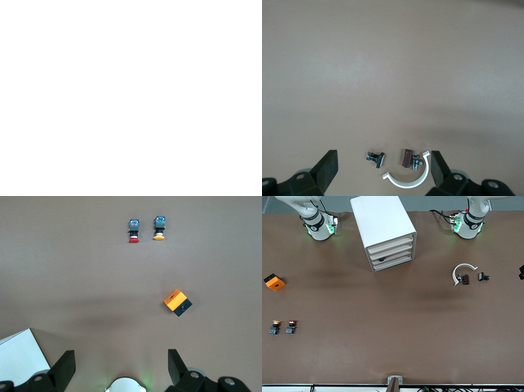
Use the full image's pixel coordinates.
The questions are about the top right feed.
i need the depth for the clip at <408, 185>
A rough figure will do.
Its depth is about 23 in.
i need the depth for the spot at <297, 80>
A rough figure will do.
Its depth is about 24 in.
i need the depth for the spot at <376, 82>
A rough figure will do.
Its depth is about 23 in.
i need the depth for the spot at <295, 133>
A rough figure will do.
Its depth is about 24 in.
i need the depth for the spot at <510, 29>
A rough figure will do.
Its depth is about 22 in.
